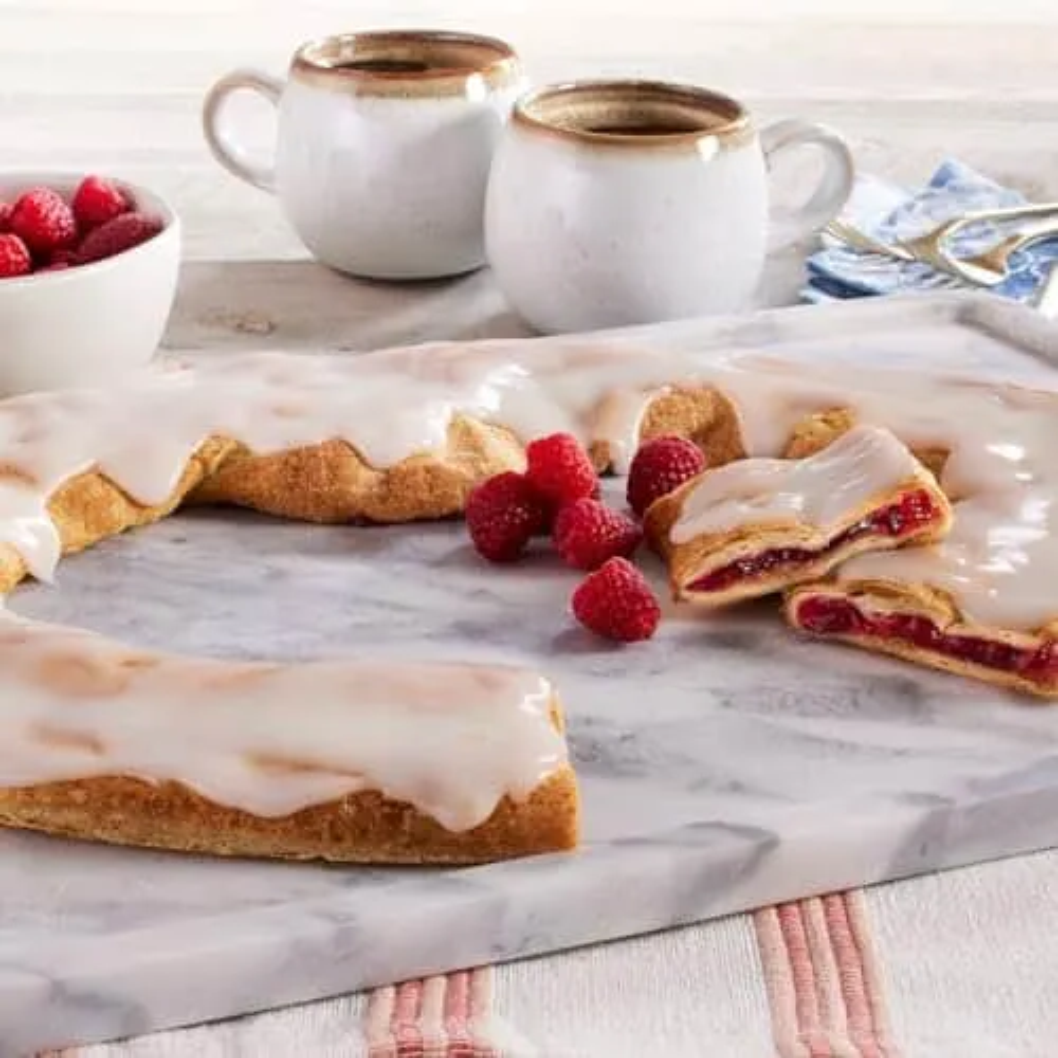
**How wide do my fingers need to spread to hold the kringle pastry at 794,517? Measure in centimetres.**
3.3 centimetres

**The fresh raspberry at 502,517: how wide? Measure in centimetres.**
2.1 centimetres

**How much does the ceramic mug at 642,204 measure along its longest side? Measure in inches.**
4.7 inches

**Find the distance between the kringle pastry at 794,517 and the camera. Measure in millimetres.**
864 millimetres

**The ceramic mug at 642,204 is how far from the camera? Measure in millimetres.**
1031 millimetres

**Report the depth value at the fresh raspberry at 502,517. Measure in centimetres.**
89.8 centimetres

